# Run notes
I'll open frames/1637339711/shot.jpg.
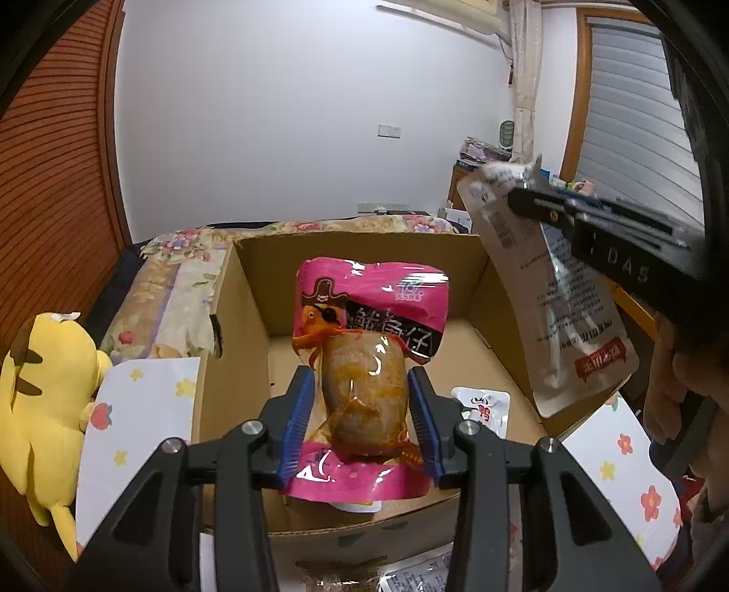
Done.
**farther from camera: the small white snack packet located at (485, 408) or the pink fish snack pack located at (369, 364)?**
the small white snack packet

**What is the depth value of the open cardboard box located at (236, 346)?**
18.4cm

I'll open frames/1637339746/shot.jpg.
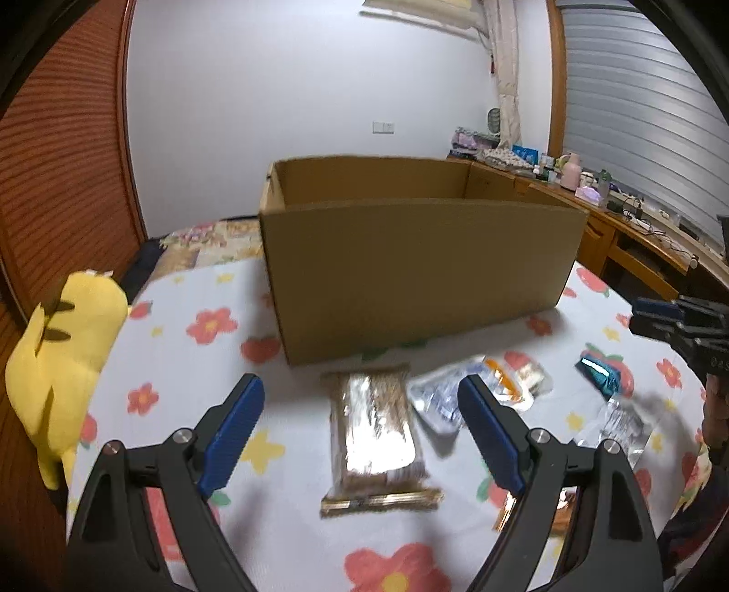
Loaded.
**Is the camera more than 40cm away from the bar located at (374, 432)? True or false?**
false

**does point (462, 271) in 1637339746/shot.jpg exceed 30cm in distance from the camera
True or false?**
false

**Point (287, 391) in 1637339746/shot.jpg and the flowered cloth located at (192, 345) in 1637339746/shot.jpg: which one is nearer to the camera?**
point (287, 391) in 1637339746/shot.jpg

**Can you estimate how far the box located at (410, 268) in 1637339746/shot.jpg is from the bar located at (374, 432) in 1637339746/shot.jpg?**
10.4cm

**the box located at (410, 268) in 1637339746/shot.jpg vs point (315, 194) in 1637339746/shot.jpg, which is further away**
point (315, 194) in 1637339746/shot.jpg

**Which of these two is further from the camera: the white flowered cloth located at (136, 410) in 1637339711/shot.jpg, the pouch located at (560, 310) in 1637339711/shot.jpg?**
the white flowered cloth

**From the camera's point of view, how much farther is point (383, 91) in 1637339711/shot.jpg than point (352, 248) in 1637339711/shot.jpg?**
121.3cm

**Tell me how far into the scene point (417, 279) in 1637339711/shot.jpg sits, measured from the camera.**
13.0cm

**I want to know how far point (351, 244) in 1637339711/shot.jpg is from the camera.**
26.9cm

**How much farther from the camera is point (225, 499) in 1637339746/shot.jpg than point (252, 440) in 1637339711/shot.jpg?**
5.1cm

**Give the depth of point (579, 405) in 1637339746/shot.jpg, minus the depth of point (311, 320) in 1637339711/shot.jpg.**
4.0cm

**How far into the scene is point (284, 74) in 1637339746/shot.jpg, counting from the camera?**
134.9cm

